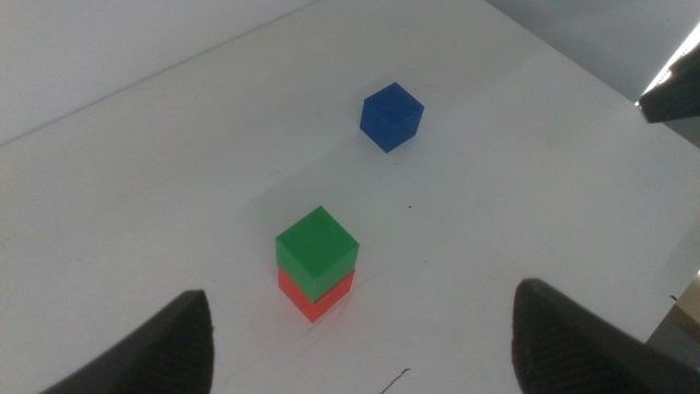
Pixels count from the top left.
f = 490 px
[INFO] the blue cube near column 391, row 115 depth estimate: 572 millimetres
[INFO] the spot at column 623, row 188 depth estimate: 595 millimetres
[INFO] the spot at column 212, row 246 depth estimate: 519 millimetres
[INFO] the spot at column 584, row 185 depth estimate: 595 millimetres
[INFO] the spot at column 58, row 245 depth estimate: 508 millimetres
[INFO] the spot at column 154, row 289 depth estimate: 487 millimetres
